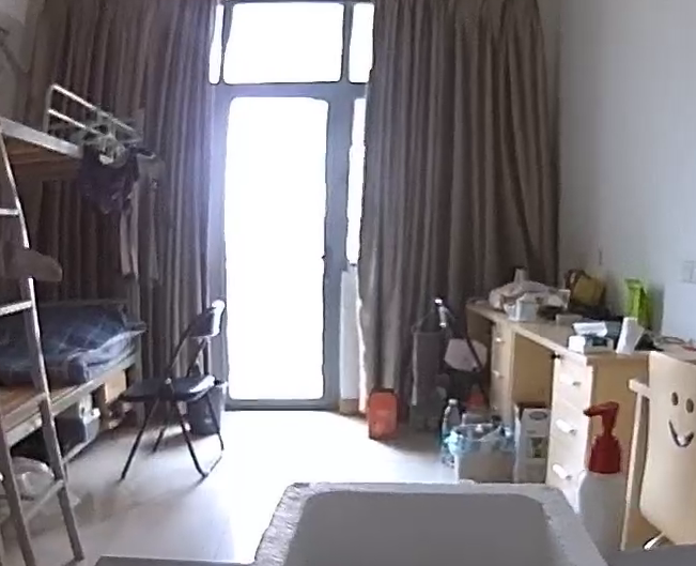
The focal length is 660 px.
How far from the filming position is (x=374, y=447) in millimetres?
3329

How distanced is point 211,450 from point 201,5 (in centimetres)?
261.9

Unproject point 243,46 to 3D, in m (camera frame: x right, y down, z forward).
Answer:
(-0.694, -1.509, 3.983)

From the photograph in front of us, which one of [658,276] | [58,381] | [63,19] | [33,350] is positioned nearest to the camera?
[33,350]

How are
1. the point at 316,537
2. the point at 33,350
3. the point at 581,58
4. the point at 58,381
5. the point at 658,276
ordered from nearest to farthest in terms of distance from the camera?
1. the point at 316,537
2. the point at 33,350
3. the point at 658,276
4. the point at 58,381
5. the point at 581,58

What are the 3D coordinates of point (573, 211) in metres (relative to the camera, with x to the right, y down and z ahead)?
(1.256, -0.431, 3.571)

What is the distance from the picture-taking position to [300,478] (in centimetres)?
287.5

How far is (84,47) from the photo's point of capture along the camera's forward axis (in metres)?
3.76

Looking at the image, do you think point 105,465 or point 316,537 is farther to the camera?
point 105,465

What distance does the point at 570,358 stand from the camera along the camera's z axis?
2032 millimetres

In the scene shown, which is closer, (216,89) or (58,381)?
(58,381)

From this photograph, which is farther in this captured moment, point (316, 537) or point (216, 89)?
point (216, 89)

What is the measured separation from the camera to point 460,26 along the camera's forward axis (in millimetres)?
3820

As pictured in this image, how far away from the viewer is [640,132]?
2725 mm

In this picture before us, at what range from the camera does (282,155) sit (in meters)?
4.00

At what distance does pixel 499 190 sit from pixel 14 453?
9.757ft

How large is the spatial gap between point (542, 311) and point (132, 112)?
263.6cm

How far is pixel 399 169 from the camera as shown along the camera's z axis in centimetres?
385.2

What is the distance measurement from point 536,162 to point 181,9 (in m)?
2.38

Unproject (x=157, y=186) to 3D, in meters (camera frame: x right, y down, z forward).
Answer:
(-1.116, -0.583, 3.733)

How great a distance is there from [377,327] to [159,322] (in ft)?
4.23

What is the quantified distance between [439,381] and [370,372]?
0.56 metres

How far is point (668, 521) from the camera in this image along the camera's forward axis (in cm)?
128.2
